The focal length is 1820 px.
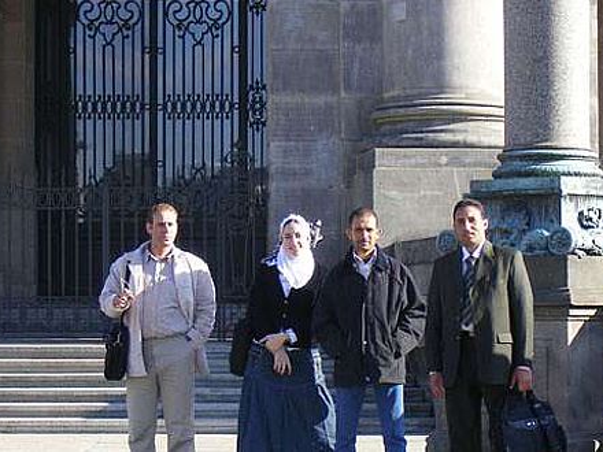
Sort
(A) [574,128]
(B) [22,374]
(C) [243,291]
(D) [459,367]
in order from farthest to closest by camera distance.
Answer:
(C) [243,291]
(B) [22,374]
(A) [574,128]
(D) [459,367]

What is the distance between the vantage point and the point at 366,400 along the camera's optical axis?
16256 mm

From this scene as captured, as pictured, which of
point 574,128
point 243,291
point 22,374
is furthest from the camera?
point 243,291

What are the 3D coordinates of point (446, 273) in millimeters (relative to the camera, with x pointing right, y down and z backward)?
(784, 257, -9923)

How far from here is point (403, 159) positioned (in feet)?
58.1

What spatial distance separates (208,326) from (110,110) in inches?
576

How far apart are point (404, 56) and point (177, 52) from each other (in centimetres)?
700

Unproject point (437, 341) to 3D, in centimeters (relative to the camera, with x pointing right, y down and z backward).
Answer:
(74, 63, -998)

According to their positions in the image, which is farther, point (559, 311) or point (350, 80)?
point (350, 80)

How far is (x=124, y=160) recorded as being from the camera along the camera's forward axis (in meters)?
24.6

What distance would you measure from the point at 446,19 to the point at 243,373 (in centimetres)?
840

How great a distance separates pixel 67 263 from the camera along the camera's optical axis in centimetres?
2419

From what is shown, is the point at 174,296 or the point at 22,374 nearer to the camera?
the point at 174,296

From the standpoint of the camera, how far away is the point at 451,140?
17.7 meters

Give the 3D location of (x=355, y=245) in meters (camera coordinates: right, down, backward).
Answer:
(0.30, 0.11, -10.29)

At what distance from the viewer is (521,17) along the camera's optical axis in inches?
475

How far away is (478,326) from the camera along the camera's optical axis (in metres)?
9.76

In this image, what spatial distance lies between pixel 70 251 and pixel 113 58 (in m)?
2.77

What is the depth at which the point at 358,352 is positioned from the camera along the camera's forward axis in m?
10.2

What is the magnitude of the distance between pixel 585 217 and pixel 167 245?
3011mm

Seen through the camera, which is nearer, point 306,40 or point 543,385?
point 543,385

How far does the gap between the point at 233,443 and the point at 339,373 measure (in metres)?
4.41

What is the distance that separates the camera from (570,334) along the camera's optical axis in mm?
11401
